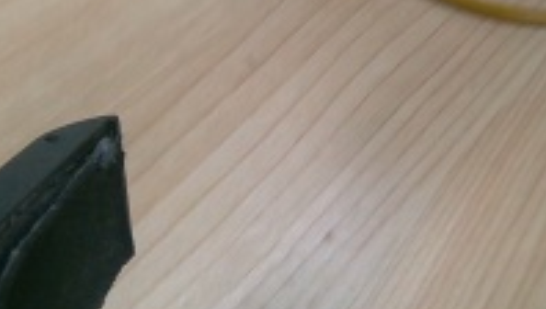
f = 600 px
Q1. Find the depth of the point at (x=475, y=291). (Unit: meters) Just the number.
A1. 0.168

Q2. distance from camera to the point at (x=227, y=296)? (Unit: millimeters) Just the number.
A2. 172

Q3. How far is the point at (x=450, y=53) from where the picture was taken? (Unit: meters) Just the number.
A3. 0.200

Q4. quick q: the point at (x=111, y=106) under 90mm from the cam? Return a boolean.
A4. false

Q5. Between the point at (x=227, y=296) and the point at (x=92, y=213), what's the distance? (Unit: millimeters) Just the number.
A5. 90

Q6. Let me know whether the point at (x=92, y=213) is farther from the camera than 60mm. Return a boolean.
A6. true

